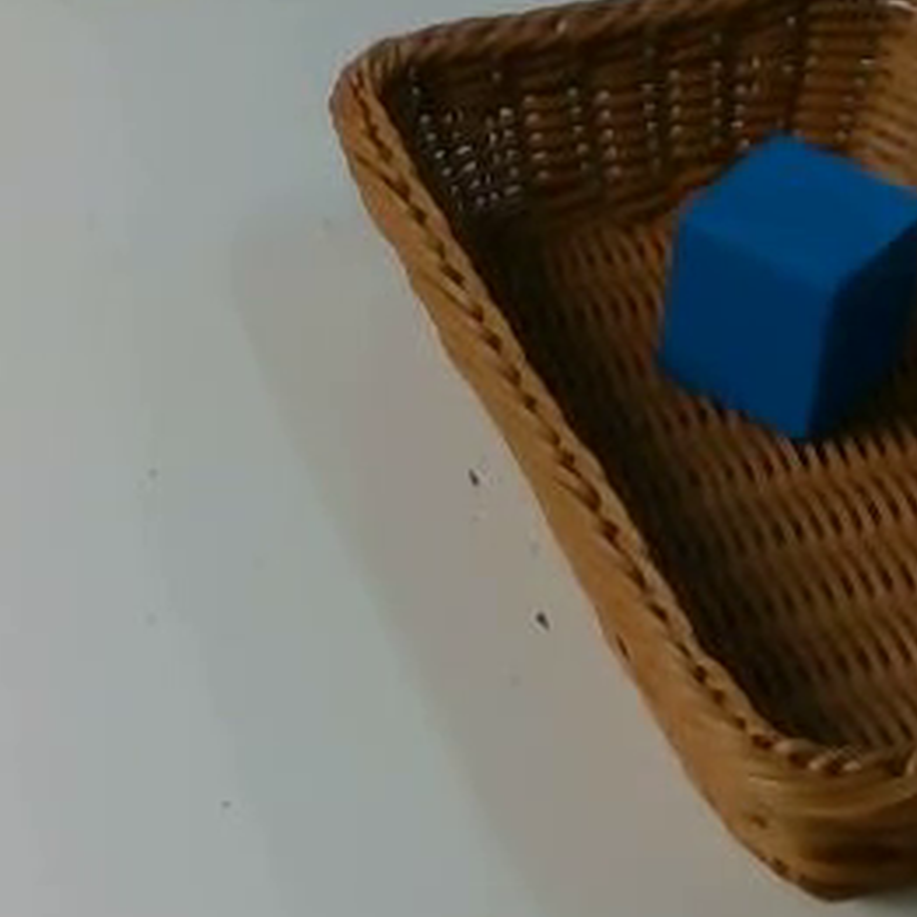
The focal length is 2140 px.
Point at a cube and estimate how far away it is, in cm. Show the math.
Position in the image: (792, 278)
Opposite edges: (731, 408), (849, 158)
Size in the image = √((849 - 731)² + (408 - 158)²) = 276 px
Physical size ≈ 7.1 cm
Depth = focal length × physical size / size in the image = 2140 × 7.1 / 276 = 55.1 cm
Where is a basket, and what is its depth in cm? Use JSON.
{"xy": [523, 449], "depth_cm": 51.0}
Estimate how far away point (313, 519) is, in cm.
56.9
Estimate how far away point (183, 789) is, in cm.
50.6
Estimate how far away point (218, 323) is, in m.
0.62
